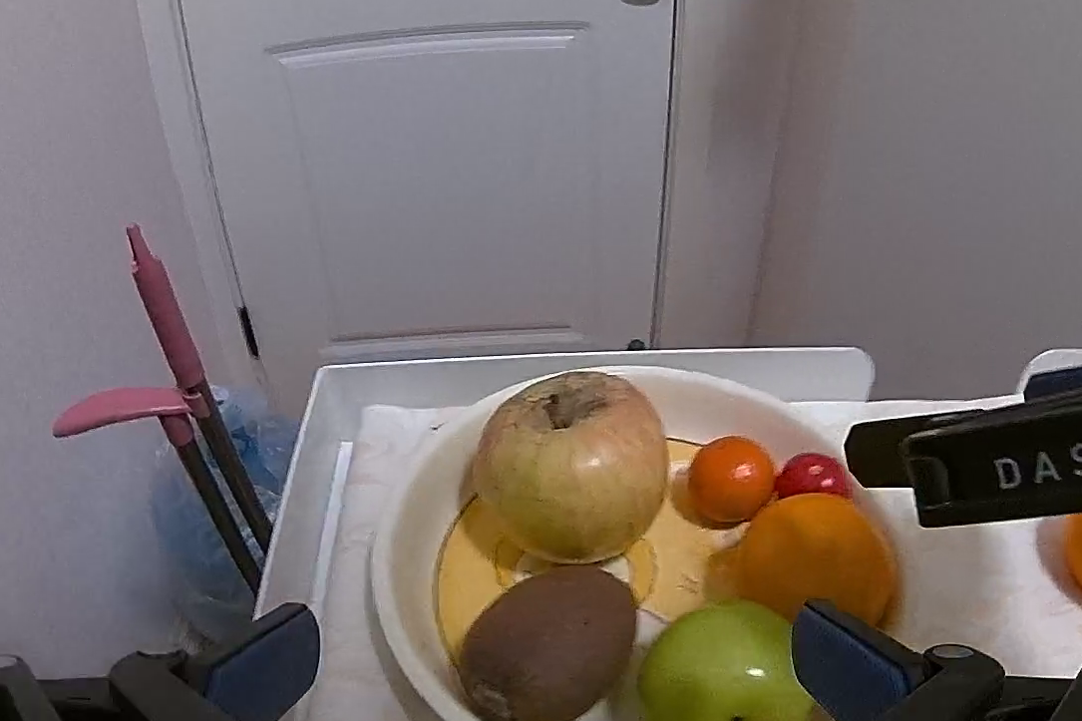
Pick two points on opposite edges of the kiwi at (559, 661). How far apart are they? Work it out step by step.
Physical size: about 4.7 cm
Opposite edges: (506, 590), (593, 707)
Apparent size = sqrt((593 - 506)^2 + (707 - 590)^2) = 146 px
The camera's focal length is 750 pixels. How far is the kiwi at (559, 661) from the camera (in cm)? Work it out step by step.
Depth = focal length * physical size / apparent size = 750 * 4.7 / 146 = 24.1 cm
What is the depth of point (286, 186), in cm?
111.8
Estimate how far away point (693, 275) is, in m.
1.304
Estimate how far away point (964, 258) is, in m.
0.666
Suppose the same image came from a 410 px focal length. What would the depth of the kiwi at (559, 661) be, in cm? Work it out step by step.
Depth = focal length * physical size / apparent size = 410 * 4.7 / 146 = 13.2 cm
